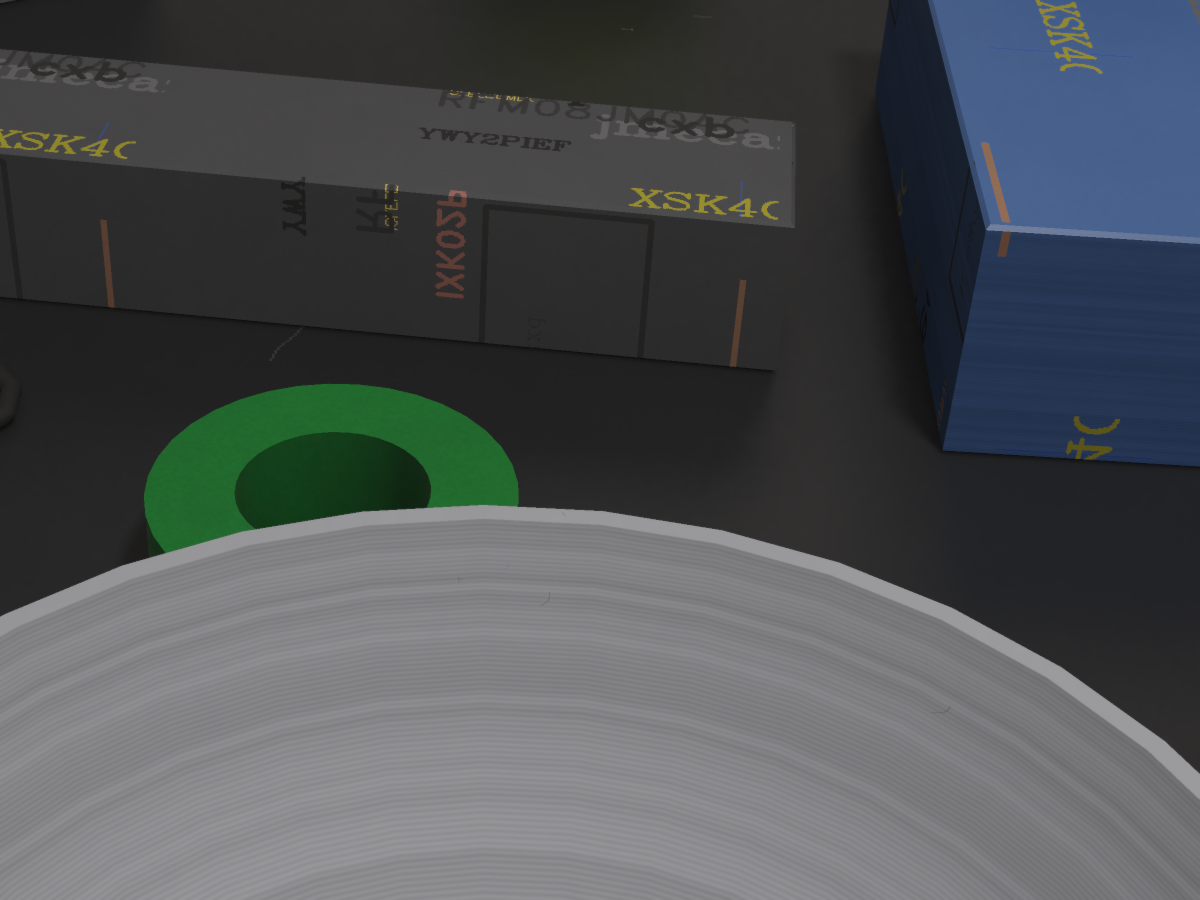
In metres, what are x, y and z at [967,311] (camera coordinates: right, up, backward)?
(0.066, 0.025, -0.374)

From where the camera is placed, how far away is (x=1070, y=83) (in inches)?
16.13

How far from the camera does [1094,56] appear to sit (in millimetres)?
420

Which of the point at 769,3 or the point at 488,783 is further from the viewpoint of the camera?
the point at 769,3

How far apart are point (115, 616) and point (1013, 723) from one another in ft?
0.377

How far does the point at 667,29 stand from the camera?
21.05 inches

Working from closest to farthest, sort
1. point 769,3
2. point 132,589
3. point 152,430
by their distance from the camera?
1. point 132,589
2. point 152,430
3. point 769,3

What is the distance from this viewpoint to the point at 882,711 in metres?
0.272

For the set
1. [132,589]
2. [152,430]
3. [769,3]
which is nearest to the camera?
[132,589]

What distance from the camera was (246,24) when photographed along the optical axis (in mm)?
522

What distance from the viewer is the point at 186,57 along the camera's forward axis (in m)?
0.505

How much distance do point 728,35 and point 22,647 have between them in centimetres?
32.4

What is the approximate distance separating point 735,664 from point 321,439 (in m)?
0.104

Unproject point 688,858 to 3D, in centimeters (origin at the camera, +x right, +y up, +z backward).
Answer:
(1.2, -5.5, -27.9)

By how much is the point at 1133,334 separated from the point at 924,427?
45 mm

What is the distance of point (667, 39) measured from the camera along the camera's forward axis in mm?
530

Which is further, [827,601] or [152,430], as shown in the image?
[152,430]

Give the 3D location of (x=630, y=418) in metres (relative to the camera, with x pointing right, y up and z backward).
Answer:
(0.006, 0.006, -0.394)

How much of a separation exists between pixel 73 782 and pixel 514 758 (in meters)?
0.059

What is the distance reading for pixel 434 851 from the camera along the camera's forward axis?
280 mm

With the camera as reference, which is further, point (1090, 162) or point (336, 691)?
point (1090, 162)

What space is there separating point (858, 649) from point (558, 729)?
0.140 feet

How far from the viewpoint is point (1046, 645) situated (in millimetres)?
348
